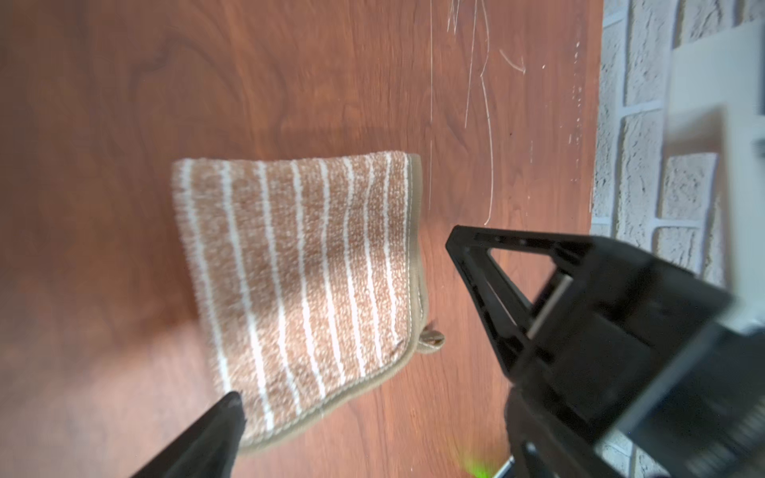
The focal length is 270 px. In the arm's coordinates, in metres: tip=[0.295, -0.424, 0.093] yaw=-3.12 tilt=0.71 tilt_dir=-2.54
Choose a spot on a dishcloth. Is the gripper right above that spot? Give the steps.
Dishcloth: at (298, 269)
Going straight down, the gripper lands at: (308, 331)
Offset right in the picture ≈ -0.004 m
Offset up in the picture ≈ 0.033 m
Picture right, in the arm's axes = (cos(yaw), sin(yaw)) = (cos(-3.12), sin(-3.12)) = (-1.000, -0.022)
Picture up, in the arm's axes = (-sin(yaw), cos(yaw)) = (0.022, -1.000)
Move = offset right × picture right + offset up × picture up = -0.004 × (-1.000, -0.022) + 0.033 × (0.022, -1.000) = (0.005, -0.033) m
Goal = tip + move = (0.295, -0.424) + (0.005, -0.033) = (0.300, -0.457) m
Length of the move = √(0.005² + (-0.033)²) = 0.033 m
Lined up (within 0.02 m)? 0.033 ≥ 0.02, so no
